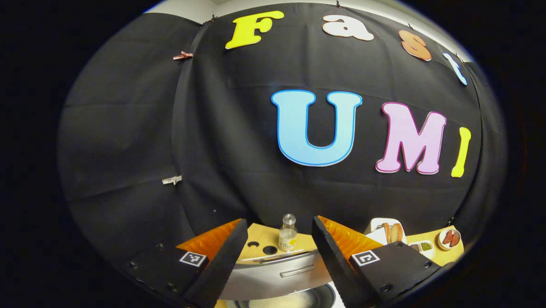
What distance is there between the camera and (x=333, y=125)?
1.555 ft

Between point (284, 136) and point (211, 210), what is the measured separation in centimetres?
56.5

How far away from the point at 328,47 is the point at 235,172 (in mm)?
693

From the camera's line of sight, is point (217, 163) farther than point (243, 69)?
Yes

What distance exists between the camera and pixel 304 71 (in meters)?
0.461

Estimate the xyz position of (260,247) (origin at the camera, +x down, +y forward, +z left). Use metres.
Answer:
(0.407, 0.471, 0.052)

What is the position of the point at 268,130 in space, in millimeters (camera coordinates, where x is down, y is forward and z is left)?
(-98, 540, 16)

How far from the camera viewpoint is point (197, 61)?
1.837 feet

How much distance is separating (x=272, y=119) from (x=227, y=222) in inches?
24.32

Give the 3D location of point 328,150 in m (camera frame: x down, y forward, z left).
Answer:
(-0.014, 0.490, -0.189)

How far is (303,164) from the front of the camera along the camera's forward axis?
20.54 inches

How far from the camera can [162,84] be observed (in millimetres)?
494

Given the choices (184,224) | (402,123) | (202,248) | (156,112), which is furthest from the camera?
(184,224)

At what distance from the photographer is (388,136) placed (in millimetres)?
414

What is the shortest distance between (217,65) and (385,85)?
2.299ft

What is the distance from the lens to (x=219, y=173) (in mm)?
634

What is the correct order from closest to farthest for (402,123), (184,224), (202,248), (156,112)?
(202,248), (402,123), (156,112), (184,224)

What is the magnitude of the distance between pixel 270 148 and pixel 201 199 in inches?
19.07

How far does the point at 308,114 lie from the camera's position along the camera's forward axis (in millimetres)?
490

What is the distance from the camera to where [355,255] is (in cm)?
6.3

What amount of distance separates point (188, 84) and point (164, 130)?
27.9cm

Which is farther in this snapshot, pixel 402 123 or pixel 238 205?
pixel 238 205

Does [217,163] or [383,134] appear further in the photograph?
[217,163]
